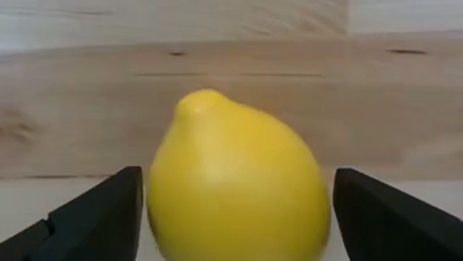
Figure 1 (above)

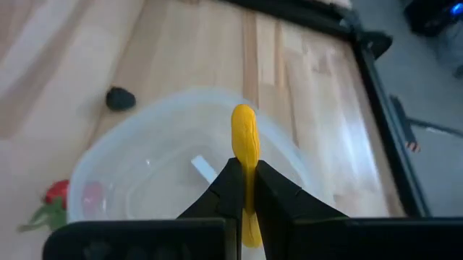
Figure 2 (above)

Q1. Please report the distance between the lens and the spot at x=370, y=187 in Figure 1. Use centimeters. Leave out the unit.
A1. 9.4

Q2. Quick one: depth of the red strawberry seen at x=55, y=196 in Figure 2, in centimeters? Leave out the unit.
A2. 15.6

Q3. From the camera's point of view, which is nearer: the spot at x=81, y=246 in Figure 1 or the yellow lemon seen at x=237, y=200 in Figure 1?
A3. spot at x=81, y=246 in Figure 1

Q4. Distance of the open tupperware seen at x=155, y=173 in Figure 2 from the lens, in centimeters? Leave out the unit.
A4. 20.8

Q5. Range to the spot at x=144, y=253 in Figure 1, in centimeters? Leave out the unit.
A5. 15.2

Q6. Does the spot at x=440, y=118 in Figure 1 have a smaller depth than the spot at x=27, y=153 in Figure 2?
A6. yes

